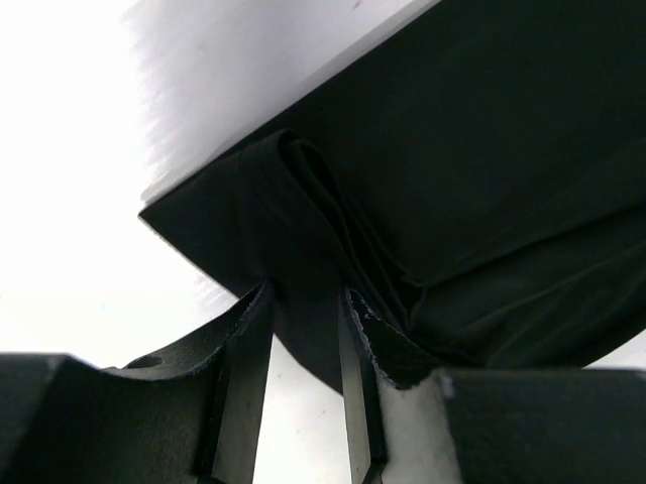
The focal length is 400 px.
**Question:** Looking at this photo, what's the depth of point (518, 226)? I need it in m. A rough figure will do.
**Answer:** Around 0.18 m

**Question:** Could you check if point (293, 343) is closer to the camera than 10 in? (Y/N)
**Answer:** Y

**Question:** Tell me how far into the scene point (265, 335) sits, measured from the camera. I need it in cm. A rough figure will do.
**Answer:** Around 14 cm

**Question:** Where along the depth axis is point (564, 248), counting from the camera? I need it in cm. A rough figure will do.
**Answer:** Around 19 cm

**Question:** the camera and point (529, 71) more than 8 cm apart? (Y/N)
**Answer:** Y

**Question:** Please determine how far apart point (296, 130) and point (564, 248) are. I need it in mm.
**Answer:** Around 143 mm

